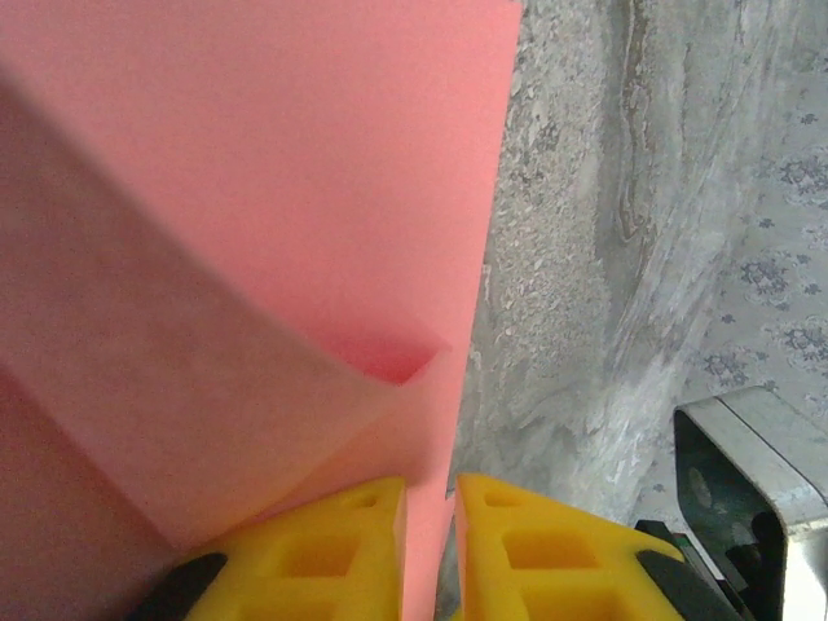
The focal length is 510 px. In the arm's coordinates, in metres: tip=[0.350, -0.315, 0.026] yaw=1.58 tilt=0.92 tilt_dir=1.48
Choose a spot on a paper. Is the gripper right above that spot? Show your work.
Paper: at (285, 194)
Where the gripper would land: (392, 480)
Offset right in the image ≈ -0.011 m
Offset up in the image ≈ 0.058 m
Image right, in the arm's axes = (cos(yaw), sin(yaw)) = (cos(1.58), sin(1.58)) = (-0.009, 1.000)
Image up, in the arm's axes = (-sin(yaw), cos(yaw)) = (-1.000, -0.009)
Move = offset right * image right + offset up * image up = -0.011 * (-0.009, 1.000) + 0.058 * (-1.000, -0.009) = (-0.058, -0.012) m
Goal = tip + move = (0.350, -0.315) + (-0.058, -0.012) = (0.292, -0.327) m
Length of the move = sqrt((-0.058)^2 + (-0.012)^2) = 0.059 m
Lined up (within 0.02 m)? 0.059 >= 0.02, so no
